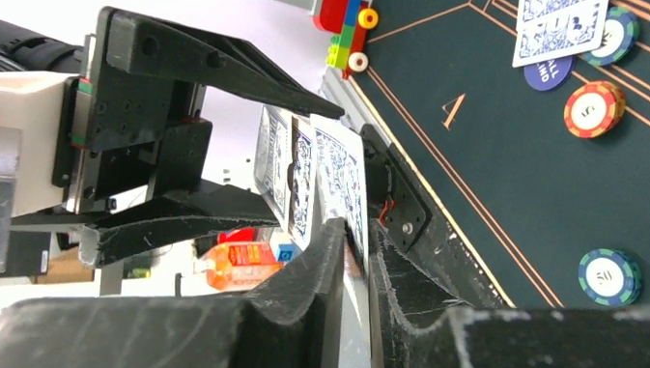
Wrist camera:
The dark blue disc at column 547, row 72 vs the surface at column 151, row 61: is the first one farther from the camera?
Yes.
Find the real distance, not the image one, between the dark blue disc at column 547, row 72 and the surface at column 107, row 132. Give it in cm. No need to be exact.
33 cm.
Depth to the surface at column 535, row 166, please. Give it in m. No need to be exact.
0.36 m.
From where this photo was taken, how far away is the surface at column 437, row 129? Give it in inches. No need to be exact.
19 in.
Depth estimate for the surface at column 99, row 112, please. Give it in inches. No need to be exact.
7 in.
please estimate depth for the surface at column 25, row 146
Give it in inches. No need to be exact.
7 in.
